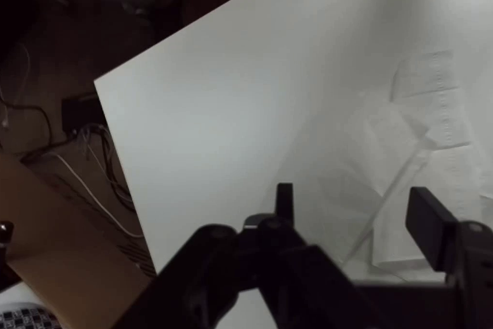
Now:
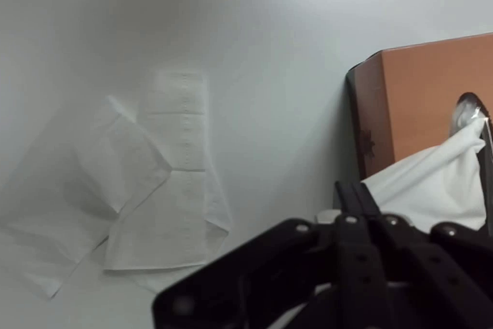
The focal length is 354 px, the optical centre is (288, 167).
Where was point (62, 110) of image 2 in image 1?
[321, 110]
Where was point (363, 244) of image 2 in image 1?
on the gripper
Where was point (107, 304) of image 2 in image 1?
hidden
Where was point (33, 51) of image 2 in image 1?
[296, 65]
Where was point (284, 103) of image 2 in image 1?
out of view
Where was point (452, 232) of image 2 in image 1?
on the gripper
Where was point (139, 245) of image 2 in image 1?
[408, 231]
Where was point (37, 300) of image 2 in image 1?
hidden
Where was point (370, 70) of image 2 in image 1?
out of view
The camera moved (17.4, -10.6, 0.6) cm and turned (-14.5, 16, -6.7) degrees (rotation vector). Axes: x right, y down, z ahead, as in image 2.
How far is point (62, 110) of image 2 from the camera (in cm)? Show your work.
In image 1: (321, 110)
Lens distortion: small
With the camera's turn undone = (321, 110) rotated by (14.5, -16, 6.7) degrees = (232, 9)
Disparity in x = 232 - 62 = 170 px
Pixels from centre = 232 - 288 = -56 px
Depth = (focal length * move right - pixels from centre * move ahead) / disparity = (354 * 17.4 - (-56) * 0.6) / 170 = (6159.6 - (-33.6)) / 170 = 6193.2 / 170 = 36.4 cm
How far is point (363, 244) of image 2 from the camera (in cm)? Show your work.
In image 1: it moves with the camera, so can't triangulate
Estimated depth: about 10.5 cm
